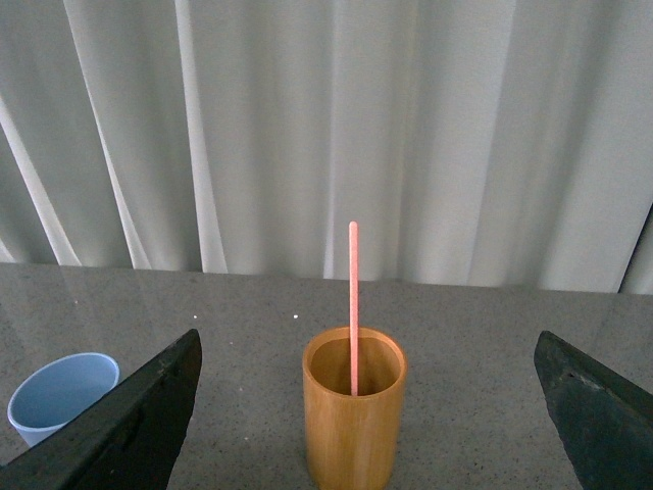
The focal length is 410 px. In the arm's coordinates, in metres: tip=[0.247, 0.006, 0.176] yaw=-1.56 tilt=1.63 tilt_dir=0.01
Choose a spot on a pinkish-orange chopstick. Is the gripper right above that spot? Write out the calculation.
Pinkish-orange chopstick: pixel (352, 225)
Going straight down, the gripper lands: below the picture
Error right in the picture ≈ 0.010 m
Error up in the picture ≈ 0.234 m
Picture right, in the arm's axes = (cos(yaw), sin(yaw)) = (cos(-1.56), sin(-1.56)) = (0.011, -1.000)
Picture up, in the arm's axes = (-sin(yaw), cos(yaw)) = (1.000, 0.011)
Move = error right × picture right + error up × picture up = 0.010 × (0.011, -1.000) + 0.234 × (1.000, 0.011) = (0.234, -0.007) m
Target = tip + move = (0.247, 0.006) + (0.234, -0.007) = (0.481, -0.001) m
Length of the move = √(0.234² + (-0.007)²) = 0.234 m
Lined up (within 0.02 m)? 0.234 ≥ 0.02, so no
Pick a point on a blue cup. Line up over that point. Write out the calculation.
Blue cup: pixel (73, 382)
Going straight down, the gripper lands: below the picture
Error right in the picture ≈ -0.239 m
Error up in the picture ≈ 0.186 m
Picture right, in the arm's axes = (cos(yaw), sin(yaw)) = (cos(-1.56), sin(-1.56)) = (0.011, -1.000)
Picture up, in the arm's axes = (-sin(yaw), cos(yaw)) = (1.000, 0.011)
Move = error right × picture right + error up × picture up = -0.239 × (0.011, -1.000) + 0.186 × (1.000, 0.011) = (0.183, 0.241) m
Target = tip + move = (0.247, 0.006) + (0.183, 0.241) = (0.430, 0.247) m
Length of the move = √(0.183² + 0.241²) = 0.303 m
Lined up to begin with (within 0.02 m)? 0.303 ≥ 0.02, so no
